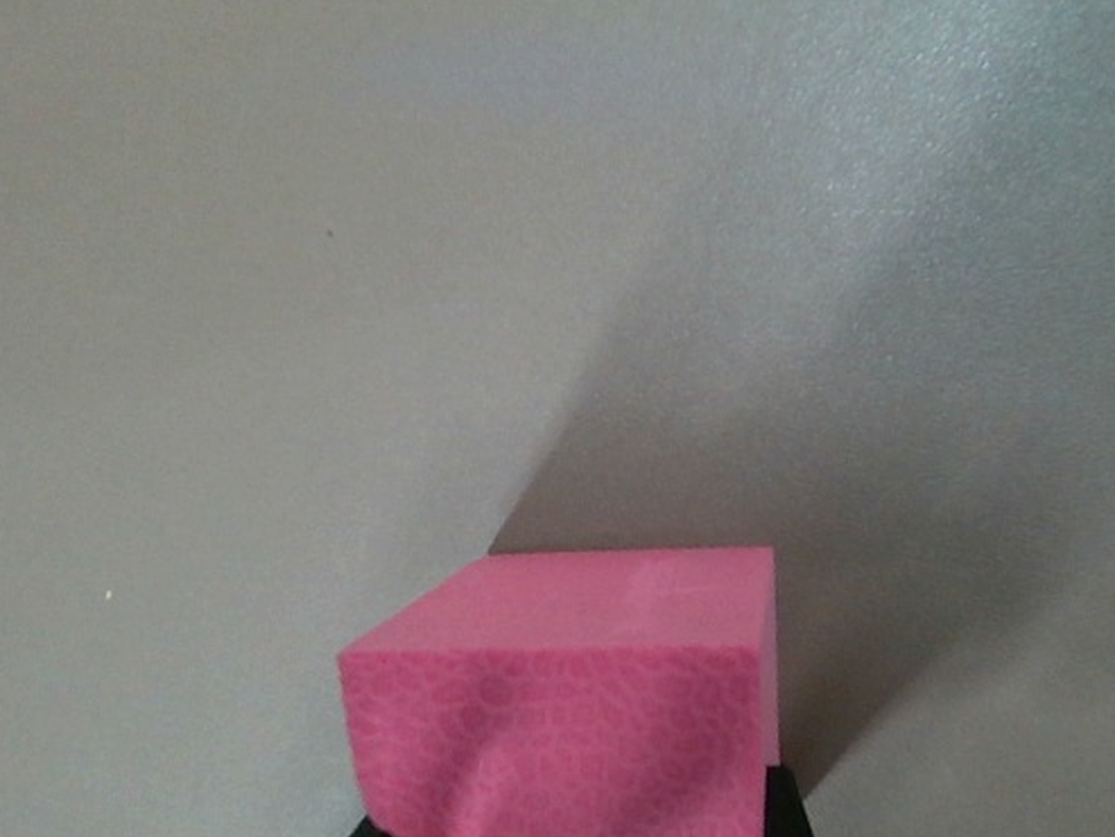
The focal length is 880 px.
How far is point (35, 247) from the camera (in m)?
0.19
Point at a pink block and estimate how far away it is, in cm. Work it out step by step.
Position in the image: (562, 718)
Endpoints: (363, 795), (764, 785)
Apparent size = √((764 - 363)² + (795 - 785)²) = 401 px
Real size ≈ 5.9 cm
Depth = focal length · real size / apparent size = 880 · 5.9 / 401 = 12.9 cm
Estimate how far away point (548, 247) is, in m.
0.17
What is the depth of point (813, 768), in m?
0.18
